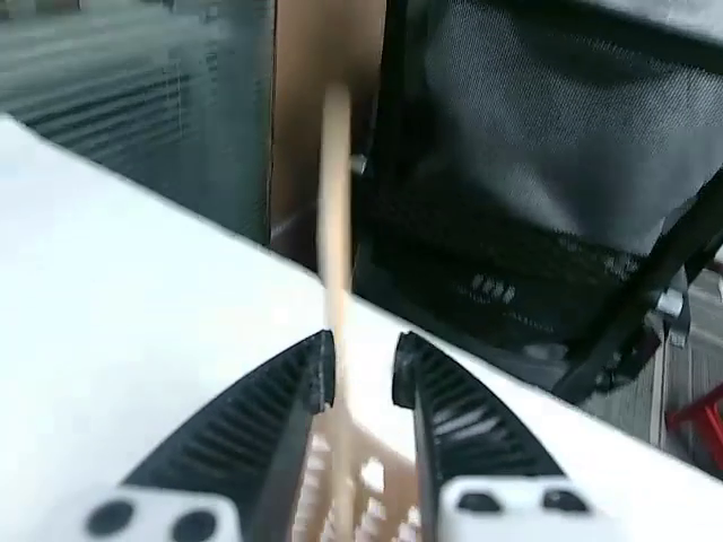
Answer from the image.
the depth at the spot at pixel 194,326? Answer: 40.9 cm
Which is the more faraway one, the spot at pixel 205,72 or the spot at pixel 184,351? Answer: the spot at pixel 205,72
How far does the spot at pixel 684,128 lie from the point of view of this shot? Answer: 47.6 cm
